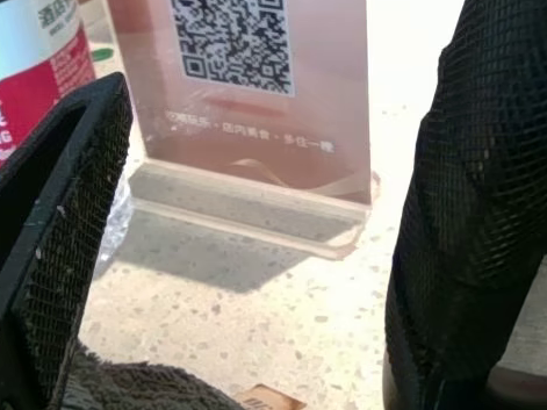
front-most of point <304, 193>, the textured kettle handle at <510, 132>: the textured kettle handle at <510, 132>
